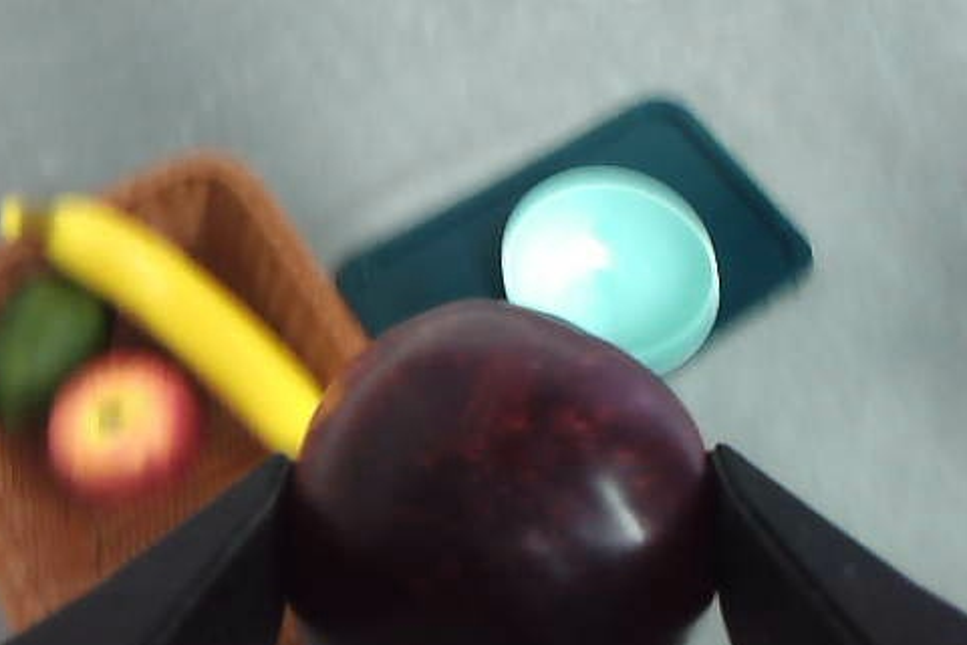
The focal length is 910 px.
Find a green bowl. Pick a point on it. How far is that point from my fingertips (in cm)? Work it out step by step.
Where the fingertips would meet: pixel (512, 477), depth ≈ 12.3 cm
Green bowl: pixel (611, 265), depth ≈ 55.3 cm
Forward = object depth - fingertip depth = 55.3 - 12.3 = 43.0 cm
Right of the fingertips ≈ 6.4 cm
Down from the fingertips ≈ -2.5 cm
Distance = sqrt(forward^2 + right^2 + down^2) = sqrt(43.0^2 + 6.4^2 + (-2.5)^2) = 43.5 cm
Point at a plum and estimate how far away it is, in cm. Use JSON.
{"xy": [502, 523], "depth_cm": 10.7}
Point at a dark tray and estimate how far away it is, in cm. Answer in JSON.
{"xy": [756, 240], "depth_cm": 58.1}
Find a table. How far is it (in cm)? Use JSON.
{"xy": [933, 15], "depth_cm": 68.1}
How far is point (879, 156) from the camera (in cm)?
62.0
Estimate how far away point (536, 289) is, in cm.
53.9
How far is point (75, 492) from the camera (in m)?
0.471
